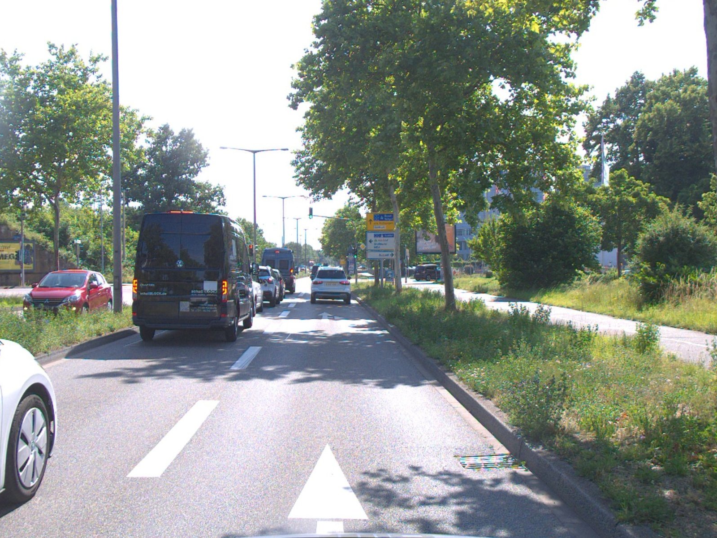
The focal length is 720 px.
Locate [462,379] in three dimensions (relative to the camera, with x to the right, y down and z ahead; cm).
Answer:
(131, 132, 914)

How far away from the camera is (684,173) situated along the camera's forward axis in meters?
73.2

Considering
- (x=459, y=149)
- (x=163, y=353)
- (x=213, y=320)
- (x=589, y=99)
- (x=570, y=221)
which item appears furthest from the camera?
(x=570, y=221)

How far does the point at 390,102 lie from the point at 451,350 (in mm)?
12262

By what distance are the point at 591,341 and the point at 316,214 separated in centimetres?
4383

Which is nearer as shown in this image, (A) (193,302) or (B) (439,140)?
(A) (193,302)

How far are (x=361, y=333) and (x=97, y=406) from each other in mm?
10120

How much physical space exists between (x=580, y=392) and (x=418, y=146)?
1523 cm

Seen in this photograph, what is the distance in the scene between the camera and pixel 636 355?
11033 mm

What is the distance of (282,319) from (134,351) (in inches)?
333

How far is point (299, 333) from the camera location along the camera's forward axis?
17279 mm

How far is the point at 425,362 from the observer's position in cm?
1201

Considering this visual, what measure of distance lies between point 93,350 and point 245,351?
110 inches

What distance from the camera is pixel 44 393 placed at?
16.1ft

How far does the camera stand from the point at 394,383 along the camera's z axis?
33.2ft

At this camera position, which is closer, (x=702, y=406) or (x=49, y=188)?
(x=702, y=406)

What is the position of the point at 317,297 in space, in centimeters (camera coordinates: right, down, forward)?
(-181, 118, 3201)

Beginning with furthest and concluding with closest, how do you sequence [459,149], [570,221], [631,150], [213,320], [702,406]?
1. [631,150]
2. [570,221]
3. [459,149]
4. [213,320]
5. [702,406]

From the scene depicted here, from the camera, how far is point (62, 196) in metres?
39.1

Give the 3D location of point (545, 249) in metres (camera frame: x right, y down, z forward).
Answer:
(10.03, -1.00, 39.20)

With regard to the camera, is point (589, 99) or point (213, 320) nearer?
point (213, 320)

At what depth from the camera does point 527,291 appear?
119ft

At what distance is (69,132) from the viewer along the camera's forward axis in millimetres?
34962
